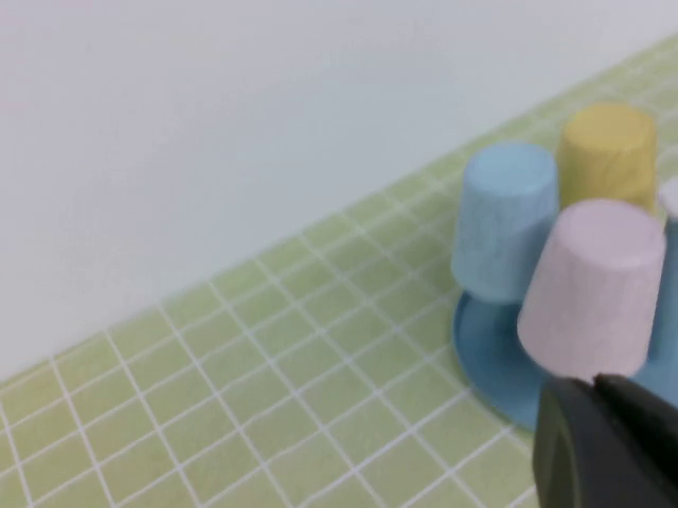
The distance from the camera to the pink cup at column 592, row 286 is 379 millimeters.
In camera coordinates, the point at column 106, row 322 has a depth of 596 millimeters.
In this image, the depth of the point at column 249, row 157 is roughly 588 millimeters.
